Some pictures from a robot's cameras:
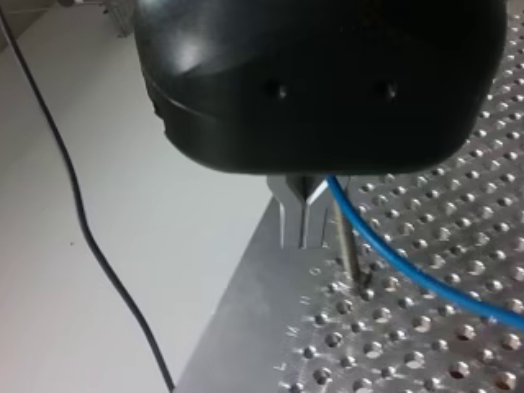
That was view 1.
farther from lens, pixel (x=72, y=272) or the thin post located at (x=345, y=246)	pixel (x=72, y=272)
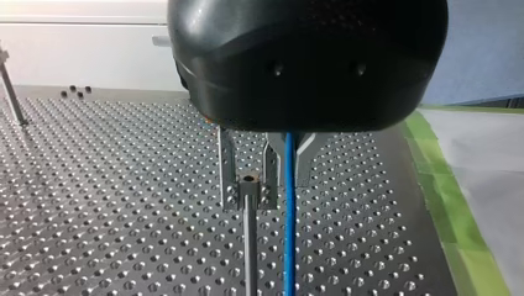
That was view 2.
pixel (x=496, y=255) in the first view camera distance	0.27 m
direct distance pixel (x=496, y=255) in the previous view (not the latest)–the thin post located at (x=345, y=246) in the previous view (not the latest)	0.09 m
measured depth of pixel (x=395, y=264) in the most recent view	0.32 m
